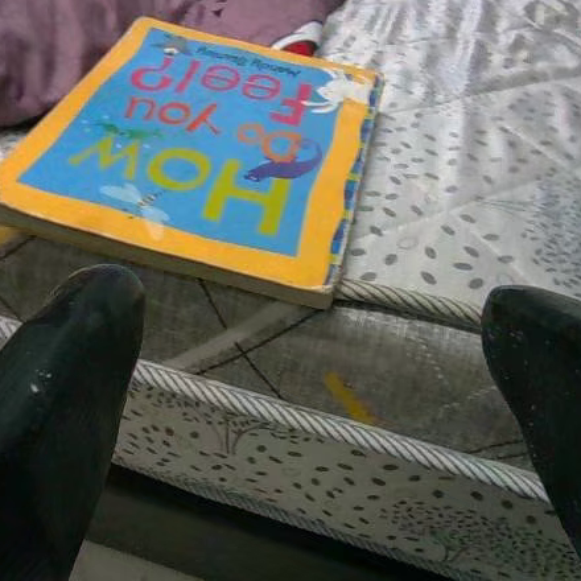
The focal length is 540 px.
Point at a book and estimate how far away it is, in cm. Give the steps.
Location: (204, 145)
Opposite edges: (45, 118), (357, 192)
Span in pixels = √((357 - 45)² + (192 - 118)²) = 321 px
Real span ≈ 16.8 cm
Distance = focal length × real span / span in pixels = 540 × 16.8 / 321 = 28.3 cm
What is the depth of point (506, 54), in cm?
45.9
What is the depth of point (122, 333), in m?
0.088
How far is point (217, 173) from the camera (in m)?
0.270
